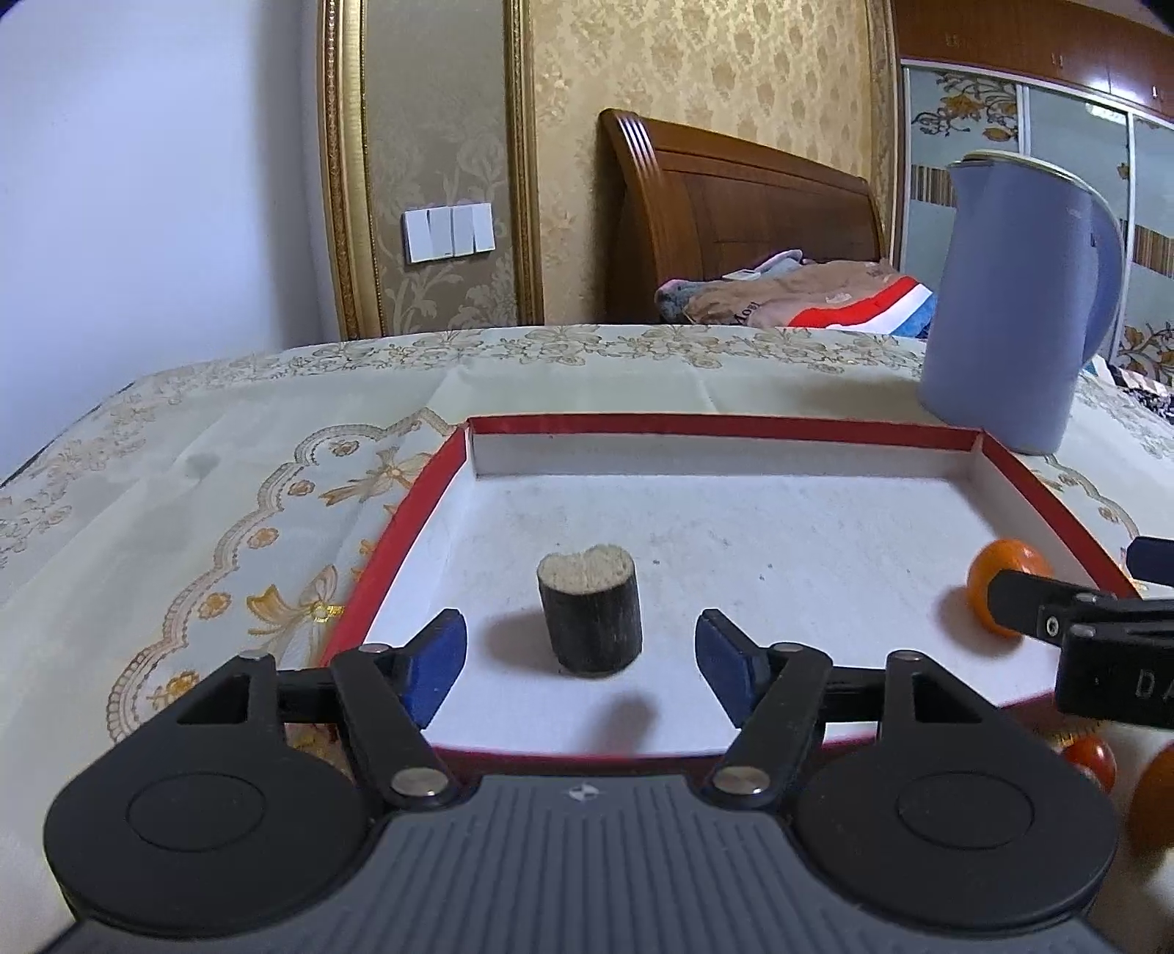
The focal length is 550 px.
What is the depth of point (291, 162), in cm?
67.8
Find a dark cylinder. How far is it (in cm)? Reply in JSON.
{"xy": [588, 591], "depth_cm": 17.3}
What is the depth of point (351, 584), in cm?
21.8
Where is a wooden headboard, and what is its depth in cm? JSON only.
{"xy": [711, 203], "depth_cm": 122.0}
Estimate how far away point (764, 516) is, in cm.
26.1
